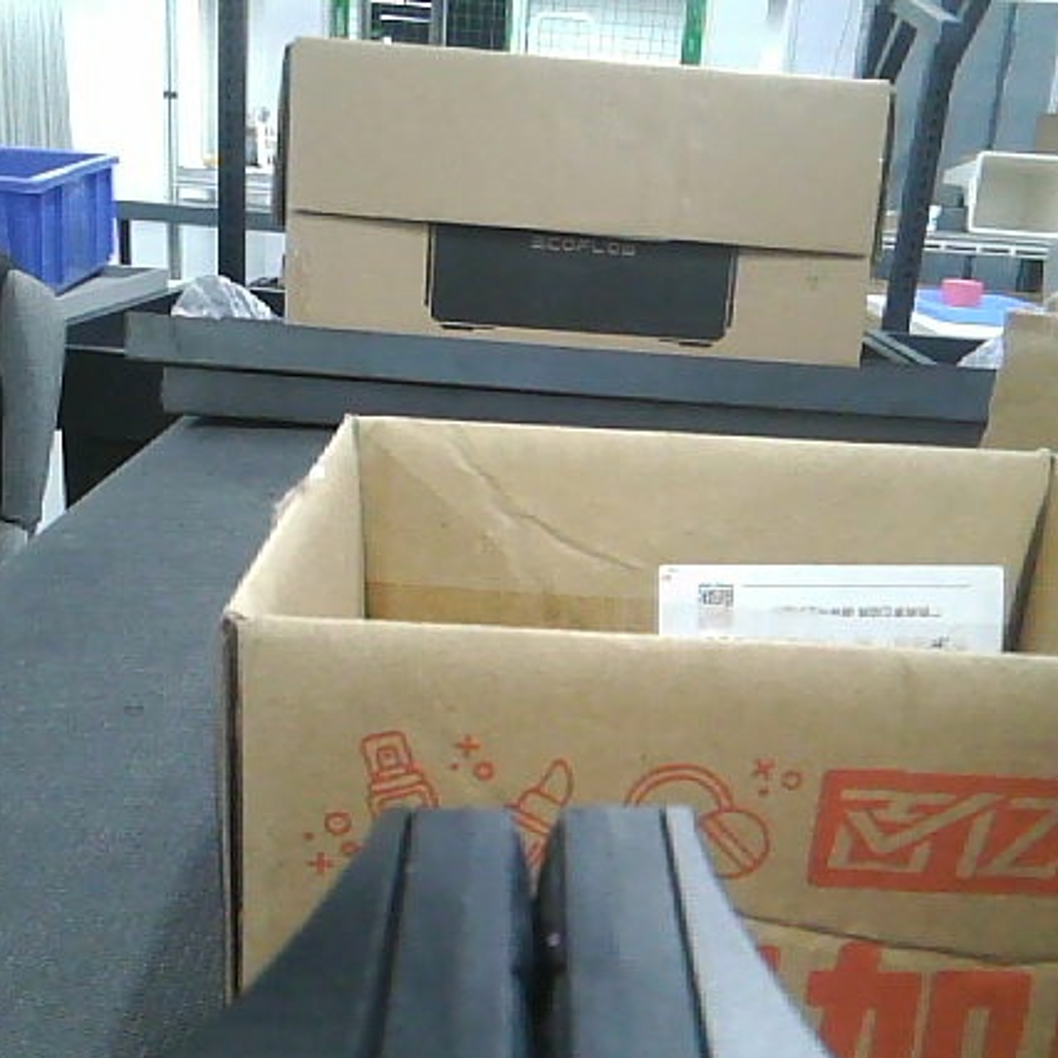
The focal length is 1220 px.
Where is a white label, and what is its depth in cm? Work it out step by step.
Position in the image: (831, 608)
Edge pixels: (657, 609), (1007, 609)
Size in the image = 1007 - 657 = 350 px
Physical size: about 10.6 cm
Distance = focal length * physical size / size in the image = 1220 * 10.6 / 350 = 36.9 cm
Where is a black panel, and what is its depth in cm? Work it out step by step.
Position in the image: (581, 286)
Edge pixels: (430, 272), (731, 294)
Size in the image = sqrt((731 - 430)^2 + (294 - 272)^2) = 302 px
Physical size: about 24.1 cm
Distance = focal length * physical size / size in the image = 1220 * 24.1 / 302 = 97.4 cm
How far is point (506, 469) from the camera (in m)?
0.352
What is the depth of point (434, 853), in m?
0.093
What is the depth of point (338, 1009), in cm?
7.7
